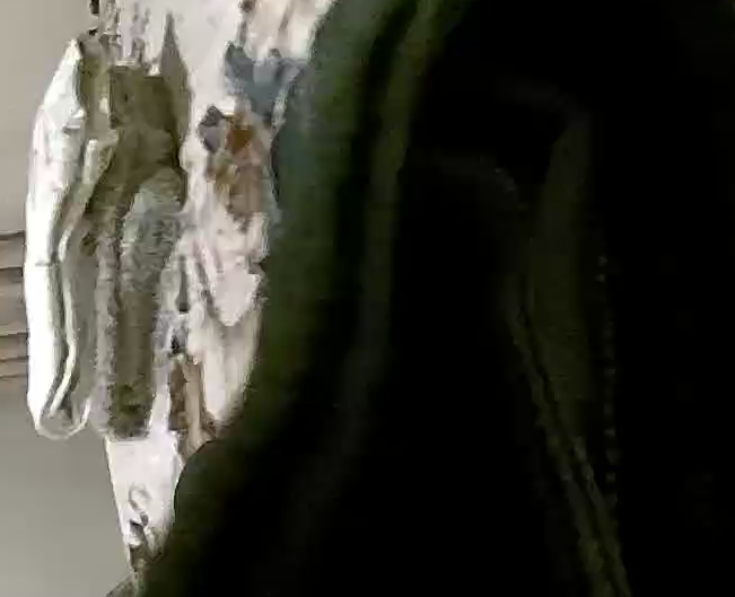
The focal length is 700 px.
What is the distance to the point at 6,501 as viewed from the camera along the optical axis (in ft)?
6.949

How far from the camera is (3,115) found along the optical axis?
1697mm

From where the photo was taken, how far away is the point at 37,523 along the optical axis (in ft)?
6.910

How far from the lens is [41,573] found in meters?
1.983

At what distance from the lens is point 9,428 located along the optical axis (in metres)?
2.320

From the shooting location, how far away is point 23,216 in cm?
197.8

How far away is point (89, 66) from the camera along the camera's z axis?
1.931 ft
